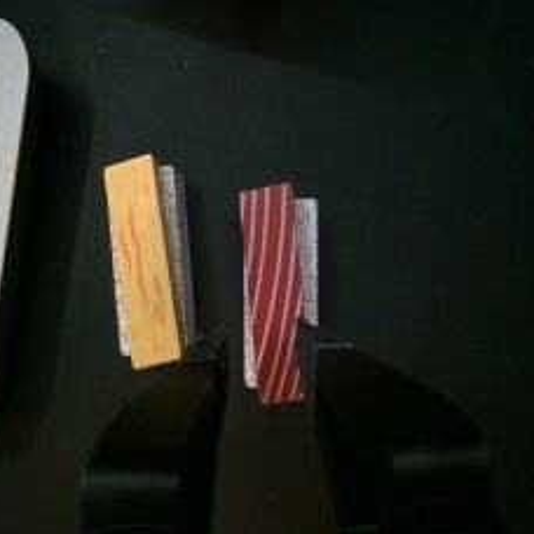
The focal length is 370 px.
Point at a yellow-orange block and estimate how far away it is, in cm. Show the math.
Pixel: (132, 186)
Edges: (119, 265), (167, 258)
Apparent size = sqrt((167 - 119)^2 + (265 - 258)^2) = 49 px
True size ≈ 2.4 cm
Distance = focal length * true size / apparent size = 370 * 2.4 / 49 = 18.1 cm
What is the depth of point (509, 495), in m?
0.183
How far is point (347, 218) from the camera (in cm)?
19.1
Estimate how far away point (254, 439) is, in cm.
20.2
